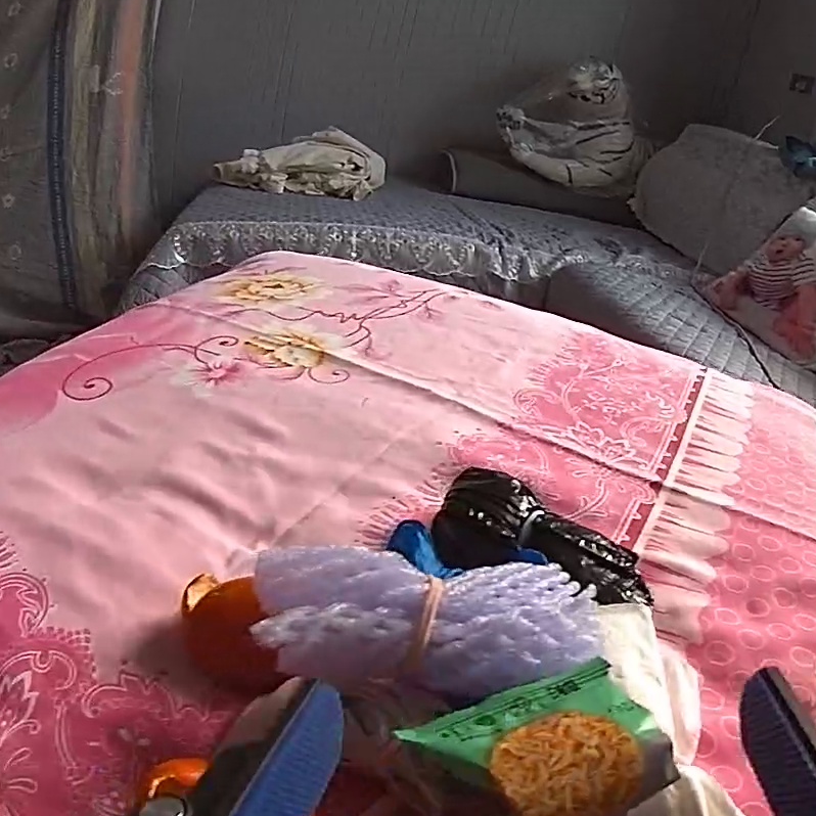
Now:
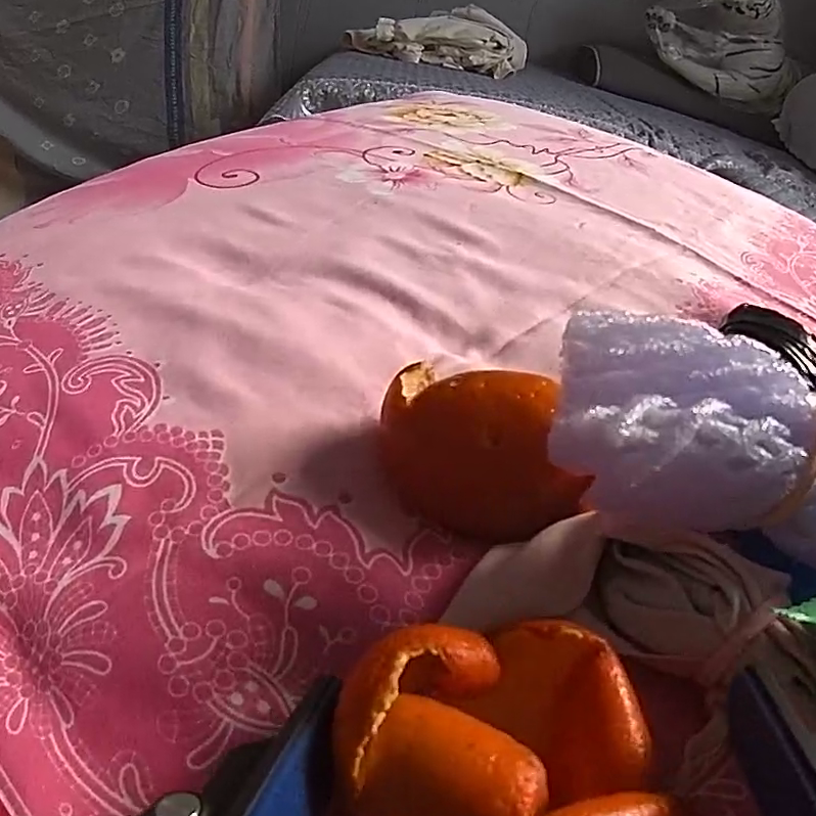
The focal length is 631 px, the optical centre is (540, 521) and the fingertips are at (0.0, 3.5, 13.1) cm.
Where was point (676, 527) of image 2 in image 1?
[348, 681]
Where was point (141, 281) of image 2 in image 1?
[26, 504]
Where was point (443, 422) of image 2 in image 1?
[213, 620]
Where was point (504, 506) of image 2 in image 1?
[262, 670]
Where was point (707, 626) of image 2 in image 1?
[371, 743]
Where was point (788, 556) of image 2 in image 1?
[435, 689]
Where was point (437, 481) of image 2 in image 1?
[215, 658]
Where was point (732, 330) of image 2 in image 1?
[450, 498]
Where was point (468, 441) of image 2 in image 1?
[228, 631]
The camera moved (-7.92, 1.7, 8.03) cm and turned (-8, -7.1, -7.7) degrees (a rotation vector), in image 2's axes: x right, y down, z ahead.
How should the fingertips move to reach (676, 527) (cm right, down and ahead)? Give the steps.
In image 1: (348, 681)
Lens distortion: too large to triangulate
Depth ≈ 14.1 cm
Right of the camera = (x - centre x) * depth / focal length = (676 - 540) * 14.1 / 631 = 3.0 cm
Down from the camera = (y - centre y) * depth / focal length = (527 - 521) * 14.1 / 631 = 0.1 cm
Offset = (right, down, depth) - fingertips = (3.0, 0.1, 14.1) - (0.0, 3.5, 13.1) = (3.0, -3.4, 1.0) cm
Between the fingers? no
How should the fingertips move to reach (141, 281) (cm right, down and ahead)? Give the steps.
In image 1: (26, 504)
Lens distortion: too large to triangulate
Depth ≈ 22.0 cm
Right of the camera ≈ -17.4 cm
Down from the camera ≈ -10.5 cm
Offset = (right, down, depth) - fingertips = (-17.4, -10.5, 22.0) - (0.0, 3.5, 13.1) = (-17.4, -14.0, 8.9) cm
Between the fingers? no
